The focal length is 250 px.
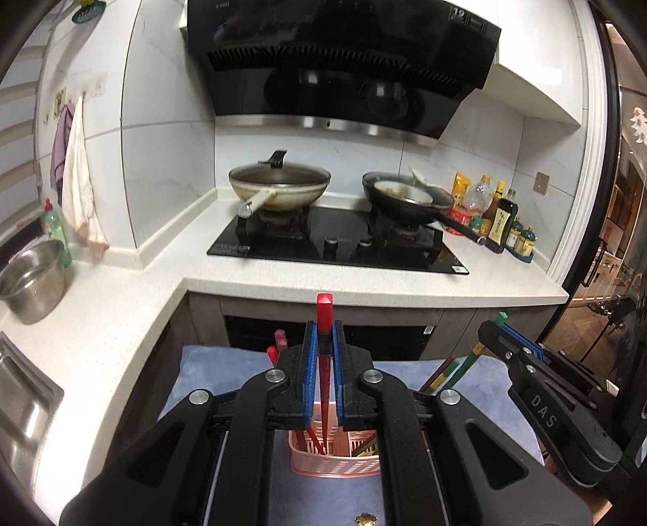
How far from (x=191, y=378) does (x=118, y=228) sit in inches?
16.52

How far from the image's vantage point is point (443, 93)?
2.097 feet

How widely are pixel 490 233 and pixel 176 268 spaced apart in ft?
3.67

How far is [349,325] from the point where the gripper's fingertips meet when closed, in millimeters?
520

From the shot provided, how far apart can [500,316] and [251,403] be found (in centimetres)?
17.6

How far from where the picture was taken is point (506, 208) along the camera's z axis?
77.0 centimetres

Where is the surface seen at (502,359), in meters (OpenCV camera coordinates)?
(0.117, 0.064, 0.124)

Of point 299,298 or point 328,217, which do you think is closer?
point 299,298

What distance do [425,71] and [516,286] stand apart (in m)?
0.76

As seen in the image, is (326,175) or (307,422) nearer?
(307,422)

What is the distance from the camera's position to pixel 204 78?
638 millimetres

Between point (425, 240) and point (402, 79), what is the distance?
566mm

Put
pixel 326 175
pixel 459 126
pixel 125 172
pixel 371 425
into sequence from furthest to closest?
pixel 459 126 > pixel 326 175 > pixel 125 172 > pixel 371 425

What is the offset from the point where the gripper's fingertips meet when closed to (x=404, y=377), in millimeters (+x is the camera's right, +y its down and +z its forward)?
(155, 185, 294)

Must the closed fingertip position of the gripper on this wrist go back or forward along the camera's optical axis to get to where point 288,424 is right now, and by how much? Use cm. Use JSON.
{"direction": "back", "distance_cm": 6.3}

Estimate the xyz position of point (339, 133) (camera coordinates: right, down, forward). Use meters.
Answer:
(0.063, -0.518, 0.905)

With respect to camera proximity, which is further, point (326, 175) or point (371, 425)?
point (326, 175)

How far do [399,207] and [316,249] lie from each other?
0.901ft

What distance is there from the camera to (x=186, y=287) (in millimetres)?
535

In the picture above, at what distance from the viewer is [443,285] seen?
0.61 m

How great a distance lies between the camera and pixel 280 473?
10.08 inches

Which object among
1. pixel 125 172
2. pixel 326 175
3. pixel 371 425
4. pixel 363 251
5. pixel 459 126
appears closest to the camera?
pixel 371 425

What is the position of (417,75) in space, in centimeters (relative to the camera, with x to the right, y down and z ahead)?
(30.3, -60.5, 59.5)

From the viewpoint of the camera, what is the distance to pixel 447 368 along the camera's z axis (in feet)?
0.71

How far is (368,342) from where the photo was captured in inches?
26.49

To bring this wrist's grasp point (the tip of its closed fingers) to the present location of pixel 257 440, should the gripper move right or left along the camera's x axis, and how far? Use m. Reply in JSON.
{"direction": "left", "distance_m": 0.017}

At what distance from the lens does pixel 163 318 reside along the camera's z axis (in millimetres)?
429
